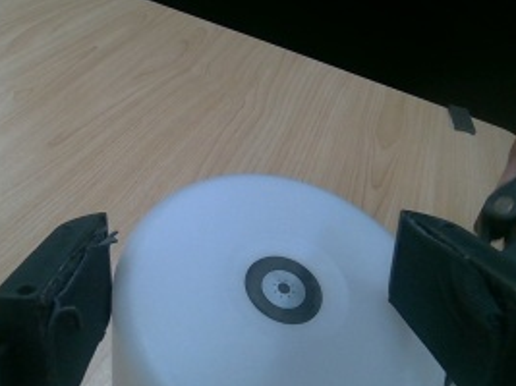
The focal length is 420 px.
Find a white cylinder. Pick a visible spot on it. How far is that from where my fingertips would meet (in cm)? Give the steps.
Where the fingertips would meet: pixel (242, 244), depth ≈ 11.4 cm
White cylinder: pixel (271, 356), depth ≈ 8.2 cm
Ahead = object depth − fingertip depth = 8.2 − 11.4 = -3.2 cm
Right of the fingertips ≈ 0.3 cm
Down from the fingertips ≈ 2.0 cm
Distance = √(ahead² + right² + down²) = √((-3.2)² + 0.3² + 2.0²) = 3.8 cm
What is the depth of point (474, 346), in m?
0.069
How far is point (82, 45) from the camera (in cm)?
39.8
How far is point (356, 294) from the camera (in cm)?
9.5
